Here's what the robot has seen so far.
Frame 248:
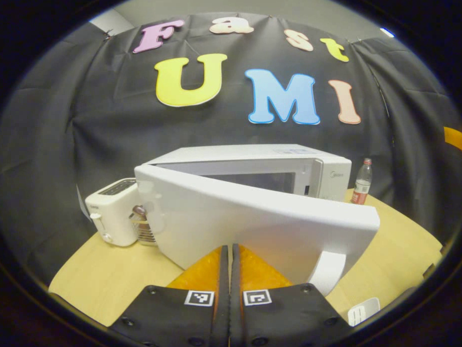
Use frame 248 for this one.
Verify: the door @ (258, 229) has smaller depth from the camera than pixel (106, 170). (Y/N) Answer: Y
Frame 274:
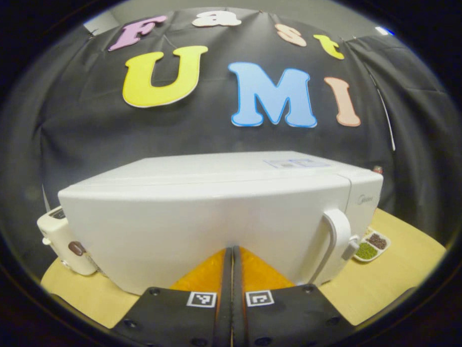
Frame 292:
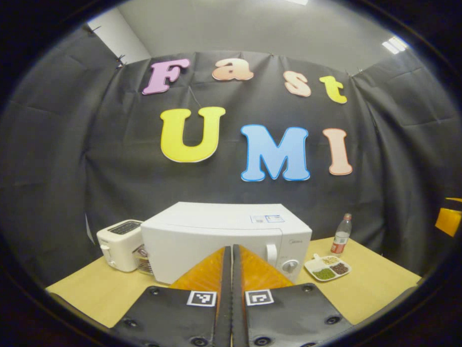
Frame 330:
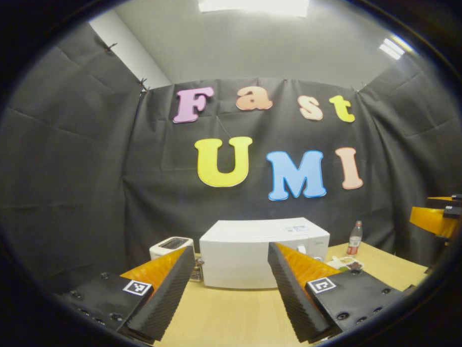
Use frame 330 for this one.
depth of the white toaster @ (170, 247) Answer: approximately 57.8cm
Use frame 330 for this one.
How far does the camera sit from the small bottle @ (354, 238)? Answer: approximately 54.2cm
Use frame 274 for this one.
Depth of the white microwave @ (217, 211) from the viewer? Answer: approximately 12.7cm
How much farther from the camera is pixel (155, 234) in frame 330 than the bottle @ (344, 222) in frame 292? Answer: 38.7cm
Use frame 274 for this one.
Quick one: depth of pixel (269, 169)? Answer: approximately 19.9cm
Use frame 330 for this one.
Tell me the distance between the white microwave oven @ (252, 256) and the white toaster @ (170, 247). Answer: approximately 35.6cm
